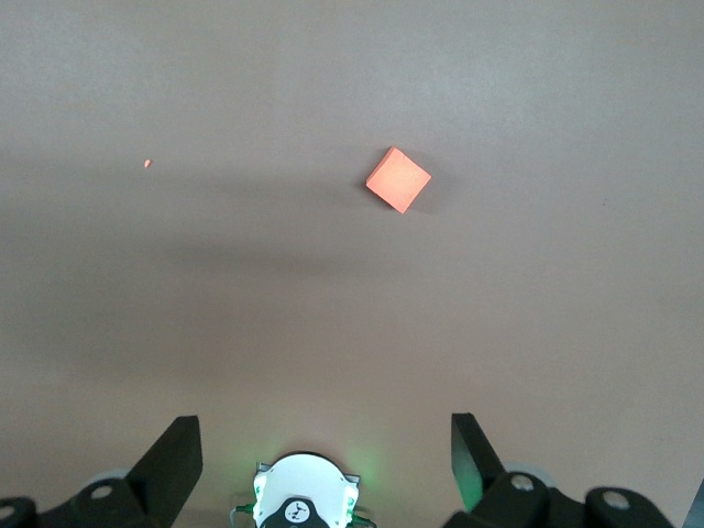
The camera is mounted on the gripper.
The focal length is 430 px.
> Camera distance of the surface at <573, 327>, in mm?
658 mm
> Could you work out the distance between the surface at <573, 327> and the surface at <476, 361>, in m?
0.16 m
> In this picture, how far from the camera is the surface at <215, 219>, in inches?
25 in
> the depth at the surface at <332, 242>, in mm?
641 mm
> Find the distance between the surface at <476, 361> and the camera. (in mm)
687 mm
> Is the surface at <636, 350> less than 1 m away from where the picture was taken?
yes
